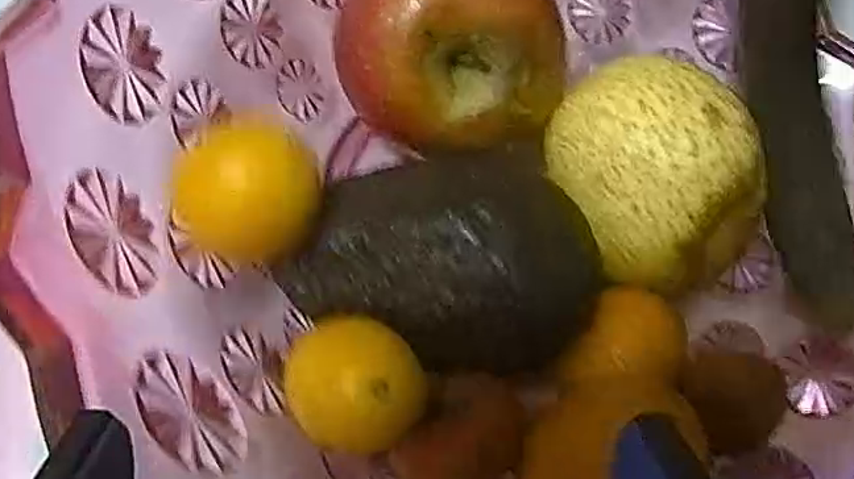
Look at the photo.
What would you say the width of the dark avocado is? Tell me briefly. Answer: Something like 5.2 cm.
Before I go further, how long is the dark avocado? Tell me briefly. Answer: Somewhere around 8.1 cm.
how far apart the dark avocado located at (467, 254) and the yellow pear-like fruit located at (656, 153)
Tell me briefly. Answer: ~5.7 cm
